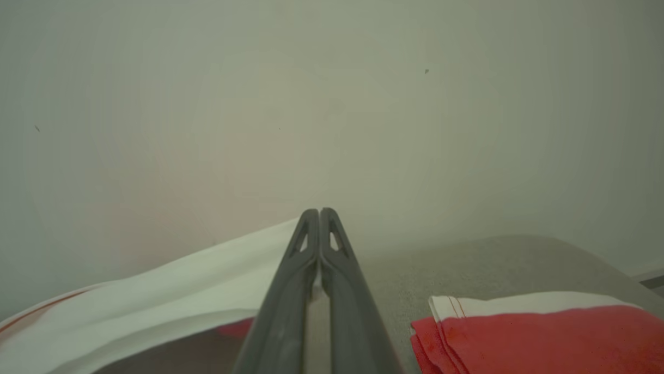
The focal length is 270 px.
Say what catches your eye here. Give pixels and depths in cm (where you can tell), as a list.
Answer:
- grey worktop (470, 266): 32.5 cm
- white sleeve (144, 299)

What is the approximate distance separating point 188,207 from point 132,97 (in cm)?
18.2

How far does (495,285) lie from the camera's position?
0.280 metres

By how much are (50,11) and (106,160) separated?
21.5cm

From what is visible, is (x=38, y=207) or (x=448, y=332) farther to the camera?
(x=38, y=207)

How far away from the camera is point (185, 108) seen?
1.341 feet

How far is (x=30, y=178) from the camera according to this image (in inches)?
16.41

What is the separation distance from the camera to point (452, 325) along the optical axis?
0.165m

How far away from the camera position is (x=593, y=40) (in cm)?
39.9

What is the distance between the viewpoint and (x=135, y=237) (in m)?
0.452

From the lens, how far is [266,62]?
0.398 meters

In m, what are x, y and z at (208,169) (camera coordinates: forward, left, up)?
(0.432, 0.197, 0.027)

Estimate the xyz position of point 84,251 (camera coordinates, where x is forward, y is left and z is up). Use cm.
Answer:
(45.1, 43.9, -11.3)

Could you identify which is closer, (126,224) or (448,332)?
(448,332)

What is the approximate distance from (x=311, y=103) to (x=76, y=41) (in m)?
0.345

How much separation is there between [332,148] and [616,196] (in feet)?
1.741

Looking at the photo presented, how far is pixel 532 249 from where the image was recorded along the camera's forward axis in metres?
0.348
